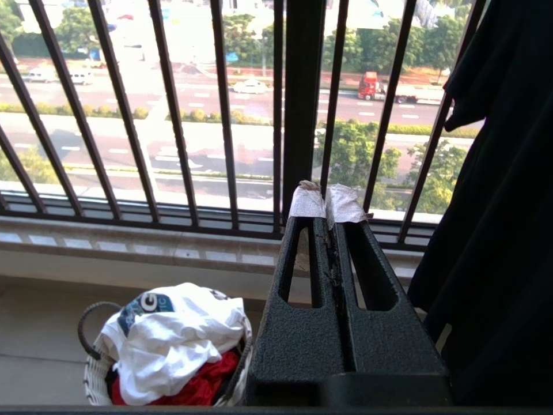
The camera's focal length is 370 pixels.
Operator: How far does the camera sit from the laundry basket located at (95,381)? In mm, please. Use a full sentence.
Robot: The laundry basket located at (95,381) has a depth from the camera of 895 mm.
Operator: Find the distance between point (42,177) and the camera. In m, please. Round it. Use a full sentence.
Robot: The camera sees point (42,177) at a depth of 1.22 m.
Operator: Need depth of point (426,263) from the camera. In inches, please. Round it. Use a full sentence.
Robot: Relative to the camera, point (426,263) sits at a depth of 27 in.
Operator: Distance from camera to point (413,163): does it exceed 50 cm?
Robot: yes
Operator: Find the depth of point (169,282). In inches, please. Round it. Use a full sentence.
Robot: The distance from the camera to point (169,282) is 52 in.
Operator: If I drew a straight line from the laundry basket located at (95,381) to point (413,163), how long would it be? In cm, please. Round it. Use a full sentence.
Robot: As the crow flies, the laundry basket located at (95,381) to point (413,163) is 96 cm.
